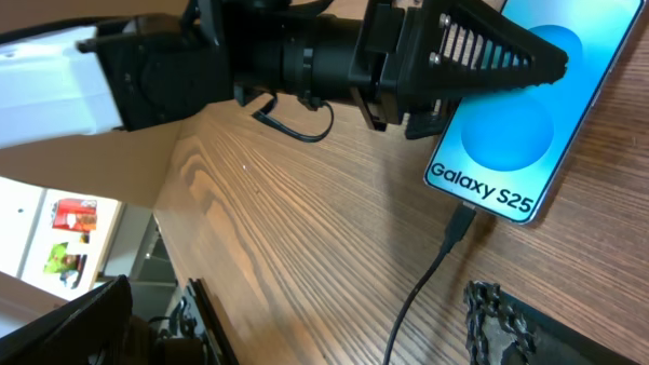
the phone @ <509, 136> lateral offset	Right: 5.3 in.
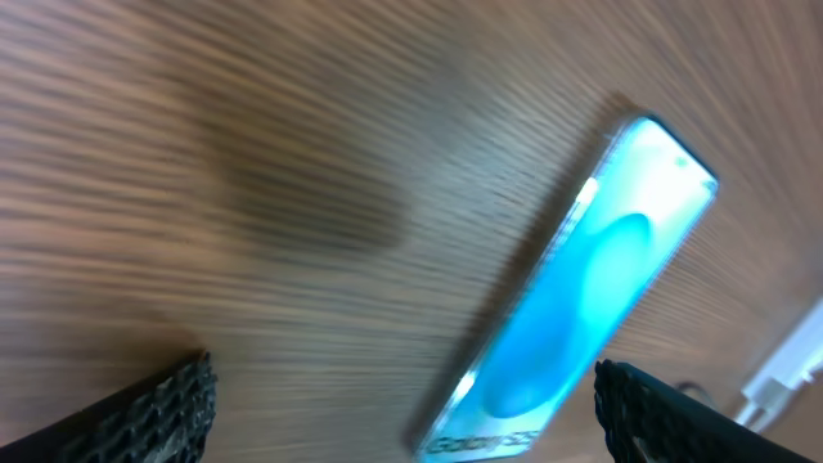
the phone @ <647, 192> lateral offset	Right: 3.1 in.
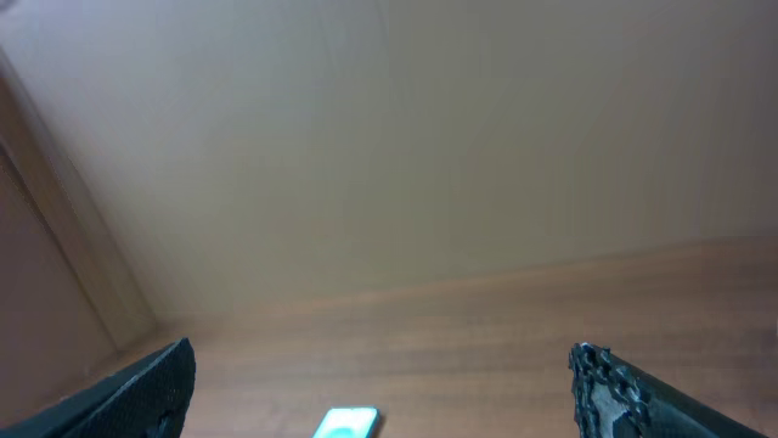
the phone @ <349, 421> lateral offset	Left: 1.6 in.
